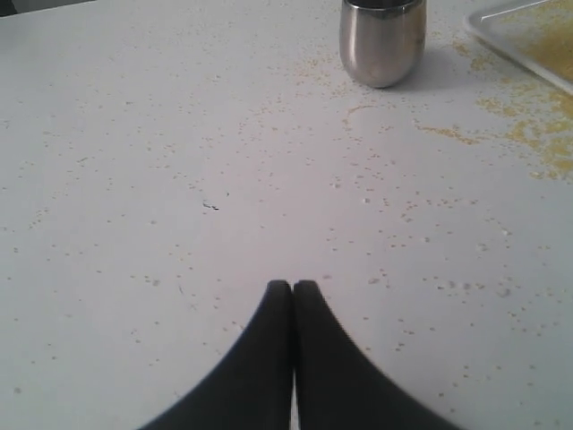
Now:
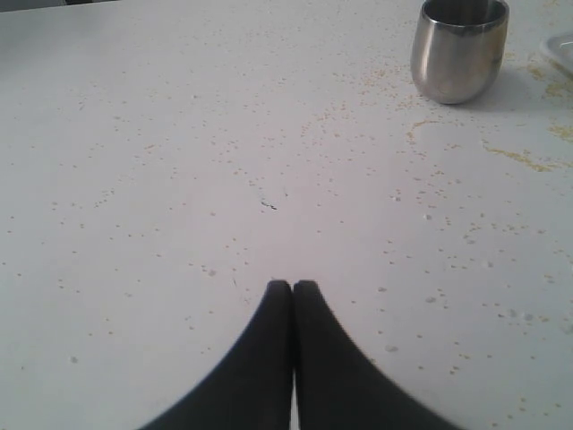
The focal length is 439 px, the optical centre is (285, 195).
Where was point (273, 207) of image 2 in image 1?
[215, 208]
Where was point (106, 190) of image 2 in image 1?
[39, 210]
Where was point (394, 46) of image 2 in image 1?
[325, 34]
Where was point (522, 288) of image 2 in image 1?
[458, 258]
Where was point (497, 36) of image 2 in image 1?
[417, 16]
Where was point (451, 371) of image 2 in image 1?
[397, 348]
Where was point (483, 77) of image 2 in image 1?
[408, 58]
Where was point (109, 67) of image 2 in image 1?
[35, 81]
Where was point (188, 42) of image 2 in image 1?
[117, 47]
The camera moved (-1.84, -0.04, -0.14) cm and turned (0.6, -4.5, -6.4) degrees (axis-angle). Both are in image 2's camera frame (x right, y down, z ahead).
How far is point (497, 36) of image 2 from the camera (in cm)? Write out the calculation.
Same point in image 1: (417, 16)
Lens distortion: small
Corrected for the turn = (417, 16) rotated by (-0.6, 4.5, 6.4) degrees = (475, 34)
Shift in x = 475 - 497 = -22 px
Pixels from centre = 475 - 285 = 190 px
Depth = (focal length * move right - pixels from centre * move ahead) / shift = (439 * (-1.84) - 190 * (-0.14)) / (-22) = (-807.76 - (-26.6)) / (-22) = -781.16 / (-22) = 35.5 cm
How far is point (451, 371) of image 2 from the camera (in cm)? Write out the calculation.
Same point in image 1: (397, 348)
Lens distortion: small
Corrected for the turn = (397, 348) rotated by (-0.6, 4.5, 6.4) degrees = (416, 370)
Shift in x = 416 - 451 = -35 px
Pixels from centre = 416 - 285 = 131 px
Depth = (focal length * move right - pixels from centre * move ahead) / shift = (439 * (-1.84) - 131 * (-0.14)) / (-35) = (-807.76 - (-18.34)) / (-35) = -789.42 / (-35) = 22.6 cm
